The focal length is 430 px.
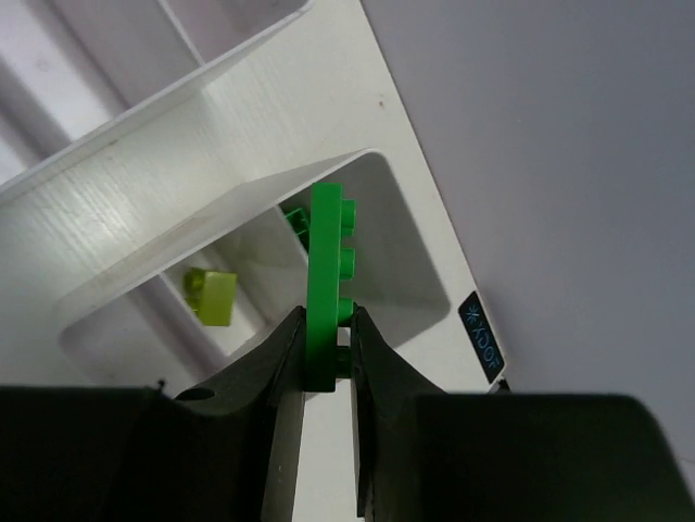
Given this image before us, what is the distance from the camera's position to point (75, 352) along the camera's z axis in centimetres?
23.5

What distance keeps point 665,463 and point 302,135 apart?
0.998ft

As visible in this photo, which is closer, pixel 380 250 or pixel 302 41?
pixel 380 250

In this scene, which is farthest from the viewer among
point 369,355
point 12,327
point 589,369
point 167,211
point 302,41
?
point 589,369

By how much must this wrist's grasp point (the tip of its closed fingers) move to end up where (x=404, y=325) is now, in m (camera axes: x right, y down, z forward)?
(0.036, 0.014, 0.078)

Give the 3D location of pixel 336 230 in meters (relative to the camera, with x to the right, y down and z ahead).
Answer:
(-0.004, -0.011, 0.127)

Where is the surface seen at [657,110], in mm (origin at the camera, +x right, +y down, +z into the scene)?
(176, -89, 238)

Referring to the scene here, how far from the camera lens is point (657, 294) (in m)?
0.305

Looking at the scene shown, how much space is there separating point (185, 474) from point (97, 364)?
0.239 m

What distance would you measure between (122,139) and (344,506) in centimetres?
32.5

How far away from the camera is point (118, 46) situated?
0.706 ft

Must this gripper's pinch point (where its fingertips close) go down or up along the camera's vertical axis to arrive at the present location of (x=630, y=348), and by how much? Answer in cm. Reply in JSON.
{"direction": "down", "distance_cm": 5.1}

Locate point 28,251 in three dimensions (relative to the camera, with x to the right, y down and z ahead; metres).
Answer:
(-0.167, -0.008, 0.220)

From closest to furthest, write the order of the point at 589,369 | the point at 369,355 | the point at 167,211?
the point at 369,355
the point at 167,211
the point at 589,369

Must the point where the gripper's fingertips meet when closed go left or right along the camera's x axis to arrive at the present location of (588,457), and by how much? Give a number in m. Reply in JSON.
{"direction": "right", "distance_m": 0.024}

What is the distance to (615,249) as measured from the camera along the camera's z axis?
12.14 inches

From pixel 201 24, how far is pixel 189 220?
0.121 meters

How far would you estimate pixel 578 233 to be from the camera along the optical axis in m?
0.322

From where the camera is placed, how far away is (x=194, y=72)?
154 mm

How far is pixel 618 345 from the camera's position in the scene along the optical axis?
35.9 cm

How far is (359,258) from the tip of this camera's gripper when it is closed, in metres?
0.100

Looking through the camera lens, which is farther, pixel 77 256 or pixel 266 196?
pixel 77 256

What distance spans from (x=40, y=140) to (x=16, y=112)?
0.051 feet

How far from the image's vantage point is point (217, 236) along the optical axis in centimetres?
17.4

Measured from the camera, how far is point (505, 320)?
44.5 centimetres

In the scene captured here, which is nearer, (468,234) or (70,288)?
(70,288)
